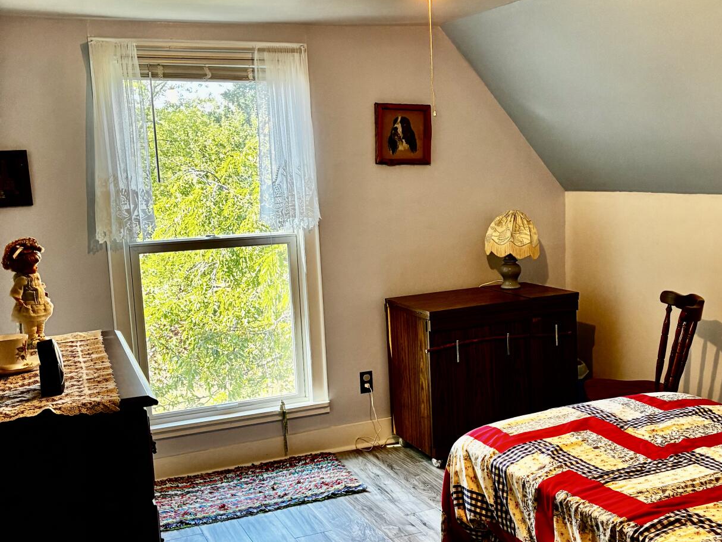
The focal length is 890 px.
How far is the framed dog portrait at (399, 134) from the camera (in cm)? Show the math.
Opposite edges: (401, 103), (401, 165)
Physical span ≈ 31.6 cm
Span in the image = 165 − 103 = 62 px
Depth = focal length × physical span / span in the image = 890 × 31.6 / 62 = 453.6 cm
